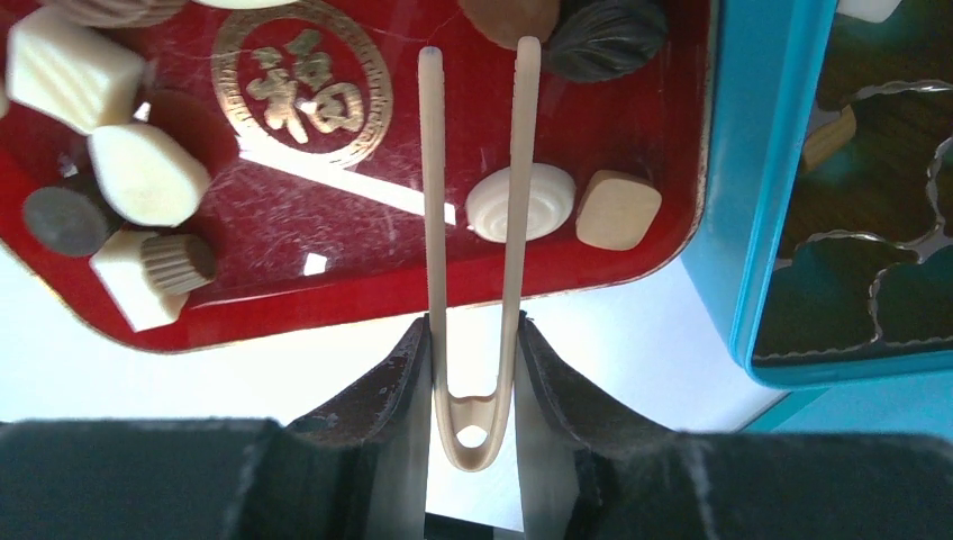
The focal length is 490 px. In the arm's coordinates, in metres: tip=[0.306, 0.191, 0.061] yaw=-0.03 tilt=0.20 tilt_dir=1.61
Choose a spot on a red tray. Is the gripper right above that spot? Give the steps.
Red tray: pixel (279, 219)
Where the gripper would land: (477, 232)
Error right in the image ≈ -0.076 m
Error up in the image ≈ 0.005 m
Image right, in the arm's axes = (cos(yaw), sin(yaw)) = (cos(-0.03), sin(-0.03)) = (1.000, -0.030)
Image up, in the arm's axes = (-sin(yaw), cos(yaw)) = (0.030, 1.000)
Move = error right × image right + error up × image up = -0.076 × (1.000, -0.030) + 0.005 × (0.030, 1.000) = (-0.076, 0.007) m
Target = tip + move = (0.306, 0.191) + (-0.076, 0.007) = (0.230, 0.198) m
Distance to move = √((-0.076)² + 0.007²) = 0.076 m
Lined up (within 0.02 m)? 0.076 ≥ 0.02, so no
